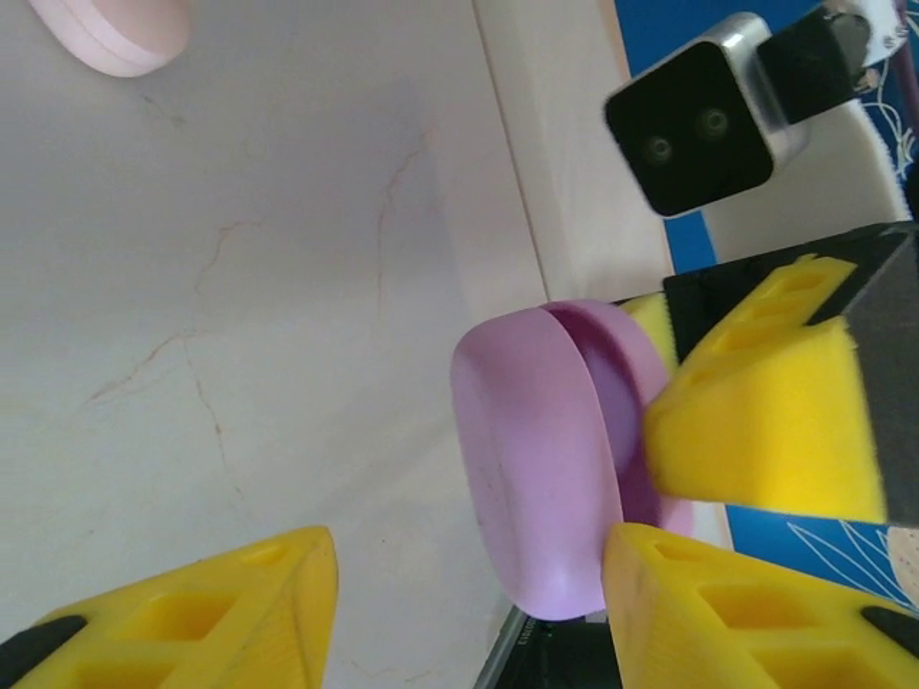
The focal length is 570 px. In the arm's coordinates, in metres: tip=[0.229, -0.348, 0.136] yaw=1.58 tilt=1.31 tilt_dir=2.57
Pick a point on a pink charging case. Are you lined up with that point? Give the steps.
Pink charging case: at (556, 381)
Where the gripper would land, going straight down: (41, 586)
Gap right in the image ≈ -0.003 m
Gap up in the image ≈ 0.027 m
Image right, in the arm's axes = (cos(yaw), sin(yaw)) = (cos(1.58), sin(1.58)) = (-0.009, 1.000)
Image up, in the arm's axes = (-sin(yaw), cos(yaw)) = (-1.000, -0.009)
Move = gap right × image right + gap up × image up = -0.003 × (-0.009, 1.000) + 0.027 × (-1.000, -0.009) = (-0.027, -0.003) m
Target = tip + move = (0.229, -0.348) + (-0.027, -0.003) = (0.202, -0.351) m
Length of the move = √((-0.027)² + (-0.003)²) = 0.027 m
Lined up (within 0.02 m)? 0.027 ≥ 0.02, so no
